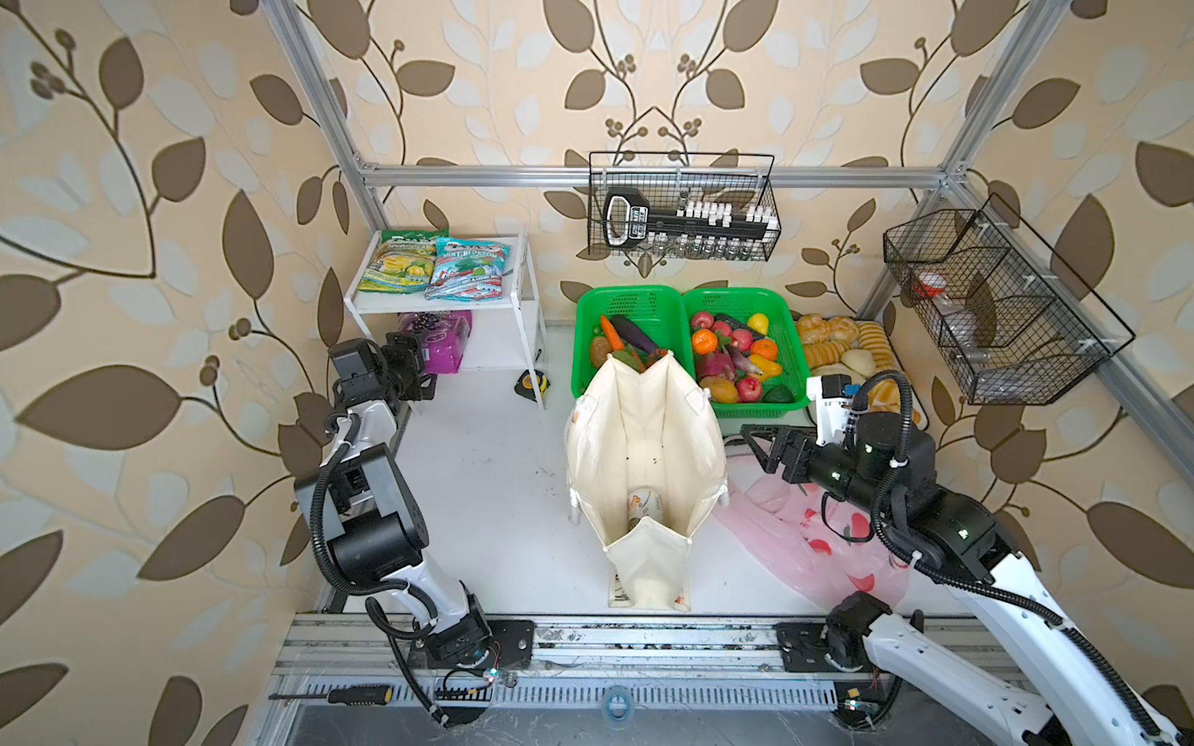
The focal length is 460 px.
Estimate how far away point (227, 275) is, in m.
0.648
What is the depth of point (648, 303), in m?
1.200
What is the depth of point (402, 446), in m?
1.010
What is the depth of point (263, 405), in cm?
71.3
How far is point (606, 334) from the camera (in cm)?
115.0
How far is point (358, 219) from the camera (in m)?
0.977
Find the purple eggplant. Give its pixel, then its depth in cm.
(627, 328), 116.0 cm
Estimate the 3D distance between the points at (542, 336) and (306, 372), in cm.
50.3
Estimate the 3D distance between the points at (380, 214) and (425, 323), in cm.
29.5
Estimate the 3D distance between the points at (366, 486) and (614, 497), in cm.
49.2
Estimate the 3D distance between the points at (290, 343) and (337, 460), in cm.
38.8
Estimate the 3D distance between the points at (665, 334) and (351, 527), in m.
0.849
